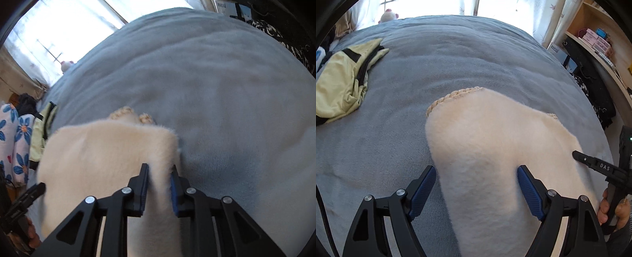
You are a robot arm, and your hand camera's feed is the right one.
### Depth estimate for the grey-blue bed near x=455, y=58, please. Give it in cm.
29.8 cm

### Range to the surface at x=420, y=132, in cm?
18.5 cm

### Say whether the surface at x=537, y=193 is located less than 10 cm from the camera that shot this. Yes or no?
yes

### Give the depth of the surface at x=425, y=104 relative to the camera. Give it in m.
0.211 m

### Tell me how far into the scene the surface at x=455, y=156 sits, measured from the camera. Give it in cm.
11.4 cm

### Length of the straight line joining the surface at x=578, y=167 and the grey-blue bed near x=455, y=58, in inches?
15.5 in

